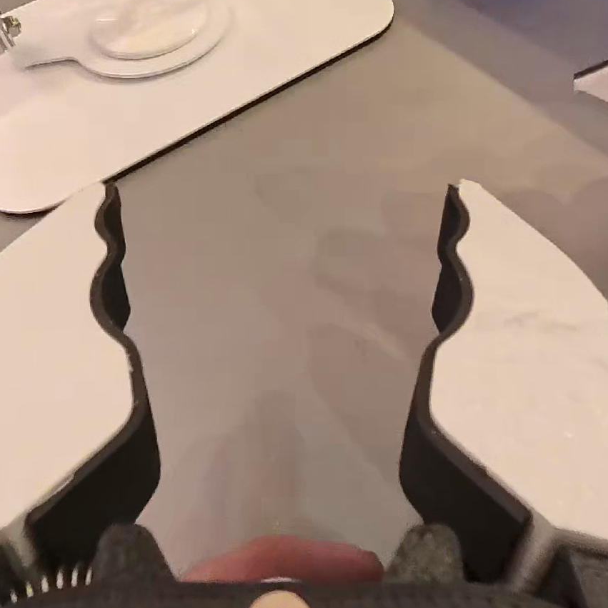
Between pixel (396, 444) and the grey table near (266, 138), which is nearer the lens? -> Pixel (396, 444)
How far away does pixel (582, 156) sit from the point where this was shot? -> About 9.1 inches
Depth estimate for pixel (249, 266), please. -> About 8.5 inches
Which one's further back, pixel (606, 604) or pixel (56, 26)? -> Pixel (56, 26)
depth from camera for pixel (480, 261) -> About 3.9 inches
